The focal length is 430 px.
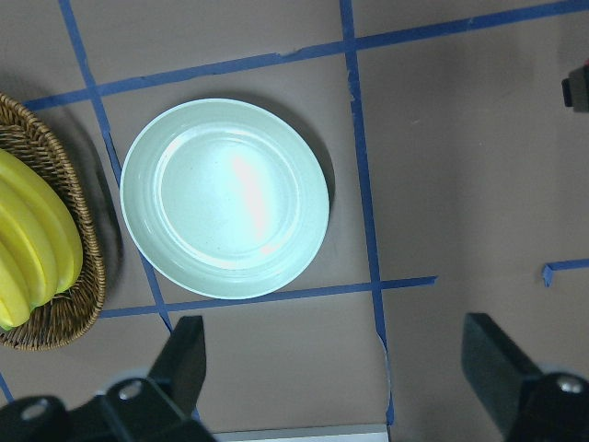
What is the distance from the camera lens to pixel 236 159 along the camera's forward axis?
0.403 metres

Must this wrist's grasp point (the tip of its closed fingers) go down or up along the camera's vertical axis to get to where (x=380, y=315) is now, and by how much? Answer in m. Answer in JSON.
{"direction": "down", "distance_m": 0.064}

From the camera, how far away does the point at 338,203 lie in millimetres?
420

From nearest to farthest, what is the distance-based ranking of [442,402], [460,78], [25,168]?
[460,78] → [25,168] → [442,402]

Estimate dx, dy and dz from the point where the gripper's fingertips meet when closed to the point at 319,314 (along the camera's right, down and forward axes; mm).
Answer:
(8, 64, 308)

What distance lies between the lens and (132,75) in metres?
0.389

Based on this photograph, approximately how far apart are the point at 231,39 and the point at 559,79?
0.282m

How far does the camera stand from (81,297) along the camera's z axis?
1.512 feet

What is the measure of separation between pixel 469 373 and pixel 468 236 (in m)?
0.307

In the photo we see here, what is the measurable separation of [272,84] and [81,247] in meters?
0.251

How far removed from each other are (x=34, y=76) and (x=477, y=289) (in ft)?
1.563

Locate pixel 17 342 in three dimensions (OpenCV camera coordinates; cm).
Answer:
(-31.3, 13.4, 47.0)

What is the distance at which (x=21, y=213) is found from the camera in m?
0.374

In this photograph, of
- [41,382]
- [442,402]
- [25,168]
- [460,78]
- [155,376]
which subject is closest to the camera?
[155,376]

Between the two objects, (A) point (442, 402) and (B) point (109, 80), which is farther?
(A) point (442, 402)

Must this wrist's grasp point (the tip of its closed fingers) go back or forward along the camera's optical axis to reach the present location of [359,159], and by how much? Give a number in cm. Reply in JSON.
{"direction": "forward", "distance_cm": 24.3}

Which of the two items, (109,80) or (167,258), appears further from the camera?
(167,258)

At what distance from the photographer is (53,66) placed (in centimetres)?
39.1

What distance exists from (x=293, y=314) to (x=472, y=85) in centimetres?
28.8

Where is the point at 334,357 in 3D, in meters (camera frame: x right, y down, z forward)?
(0.037, 0.156, 0.487)

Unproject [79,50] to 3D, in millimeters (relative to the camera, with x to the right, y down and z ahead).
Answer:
(-199, -152, 384)

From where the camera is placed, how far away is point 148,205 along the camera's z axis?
42.0cm

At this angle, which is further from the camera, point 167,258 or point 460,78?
point 167,258

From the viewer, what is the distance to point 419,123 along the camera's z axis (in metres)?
0.386

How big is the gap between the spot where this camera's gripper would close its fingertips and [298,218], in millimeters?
259

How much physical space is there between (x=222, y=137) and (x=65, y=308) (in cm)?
26.4

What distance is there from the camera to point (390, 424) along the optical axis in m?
0.518
